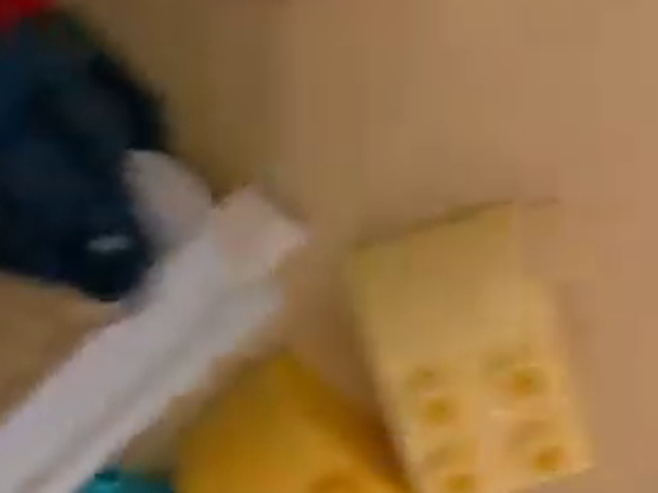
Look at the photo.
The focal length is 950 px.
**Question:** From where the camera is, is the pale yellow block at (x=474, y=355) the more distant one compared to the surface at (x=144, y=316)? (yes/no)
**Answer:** Yes

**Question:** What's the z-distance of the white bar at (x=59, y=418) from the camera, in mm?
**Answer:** About 144 mm

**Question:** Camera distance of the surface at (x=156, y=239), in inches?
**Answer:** About 6 in

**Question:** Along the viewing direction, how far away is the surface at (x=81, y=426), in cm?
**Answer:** About 14 cm

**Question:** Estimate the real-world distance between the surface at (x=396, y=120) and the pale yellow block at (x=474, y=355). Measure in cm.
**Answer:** About 4 cm

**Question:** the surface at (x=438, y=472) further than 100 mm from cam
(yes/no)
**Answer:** Yes

